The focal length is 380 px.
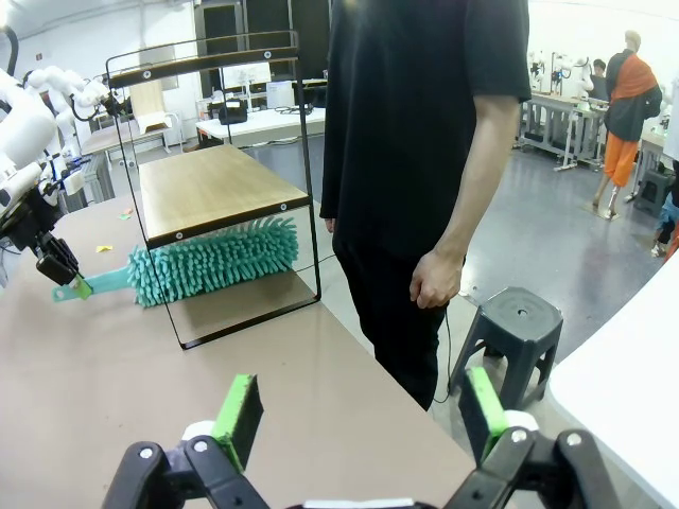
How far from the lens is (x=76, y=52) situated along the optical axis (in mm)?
3921

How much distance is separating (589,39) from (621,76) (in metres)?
2.756

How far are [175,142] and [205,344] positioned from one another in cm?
548.8

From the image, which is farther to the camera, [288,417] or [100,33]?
[100,33]

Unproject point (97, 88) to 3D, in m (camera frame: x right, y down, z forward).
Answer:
(-1.463, -1.070, 1.786)

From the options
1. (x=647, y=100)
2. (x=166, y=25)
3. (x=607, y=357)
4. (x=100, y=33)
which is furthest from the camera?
(x=166, y=25)

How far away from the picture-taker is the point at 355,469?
32.2cm

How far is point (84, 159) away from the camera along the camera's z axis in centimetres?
220.9

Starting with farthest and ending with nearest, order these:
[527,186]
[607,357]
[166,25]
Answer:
1. [166,25]
2. [527,186]
3. [607,357]

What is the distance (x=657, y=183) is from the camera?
242.4cm

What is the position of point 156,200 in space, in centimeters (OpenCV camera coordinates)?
(-26.1, -9.3, 49.3)

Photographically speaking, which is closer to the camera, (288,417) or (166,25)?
(288,417)

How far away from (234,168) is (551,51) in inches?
219.04

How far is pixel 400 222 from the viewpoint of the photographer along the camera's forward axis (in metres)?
0.623

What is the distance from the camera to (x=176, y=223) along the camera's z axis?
41.8 cm

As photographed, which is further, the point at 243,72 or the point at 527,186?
the point at 243,72

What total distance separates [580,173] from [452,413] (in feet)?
11.957

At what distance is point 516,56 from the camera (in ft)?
1.394

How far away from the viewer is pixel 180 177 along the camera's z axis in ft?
1.912

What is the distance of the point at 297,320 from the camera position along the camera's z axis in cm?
51.6

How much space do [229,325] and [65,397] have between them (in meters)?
0.257

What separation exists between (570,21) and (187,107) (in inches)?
232.72

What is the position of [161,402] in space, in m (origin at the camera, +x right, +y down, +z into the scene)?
(-0.208, 0.158, 0.391)
